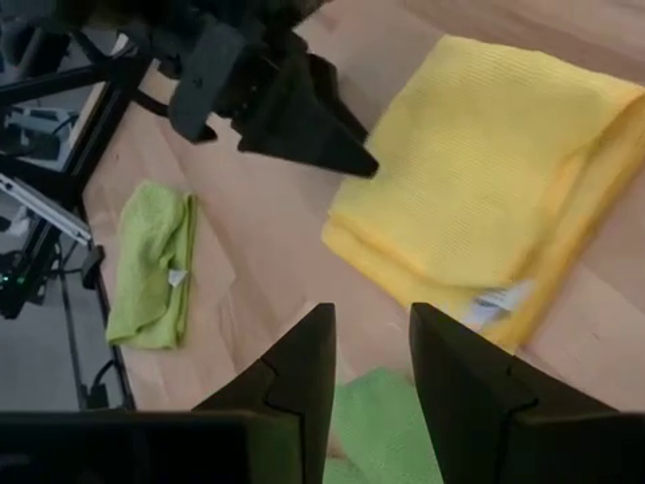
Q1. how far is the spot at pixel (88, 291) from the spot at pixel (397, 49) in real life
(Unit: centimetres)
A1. about 50.9 centimetres

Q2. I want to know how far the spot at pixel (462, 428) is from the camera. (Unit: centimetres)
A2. about 7.3 centimetres

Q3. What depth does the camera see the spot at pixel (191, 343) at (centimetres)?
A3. about 41.0 centimetres

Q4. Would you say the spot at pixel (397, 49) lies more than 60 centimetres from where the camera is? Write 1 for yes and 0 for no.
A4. 0

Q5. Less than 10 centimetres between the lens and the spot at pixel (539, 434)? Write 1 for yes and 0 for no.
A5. 1

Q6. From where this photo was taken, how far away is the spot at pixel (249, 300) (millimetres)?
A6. about 368 millimetres

